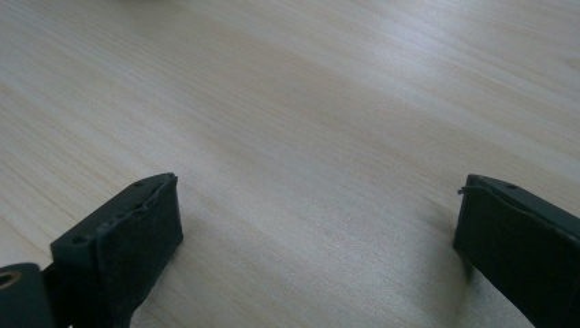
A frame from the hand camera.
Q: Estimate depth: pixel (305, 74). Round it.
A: 13 cm
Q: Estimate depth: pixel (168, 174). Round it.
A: 8 cm
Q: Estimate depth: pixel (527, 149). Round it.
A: 12 cm
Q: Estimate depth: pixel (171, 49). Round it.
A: 14 cm
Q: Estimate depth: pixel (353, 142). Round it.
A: 12 cm
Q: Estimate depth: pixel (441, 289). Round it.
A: 9 cm
